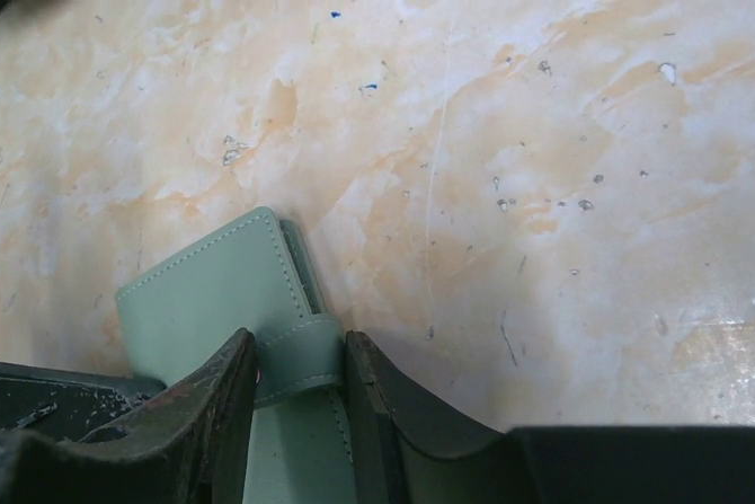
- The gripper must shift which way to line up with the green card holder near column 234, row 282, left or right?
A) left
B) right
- A
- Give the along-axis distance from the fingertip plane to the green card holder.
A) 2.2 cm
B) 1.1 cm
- A
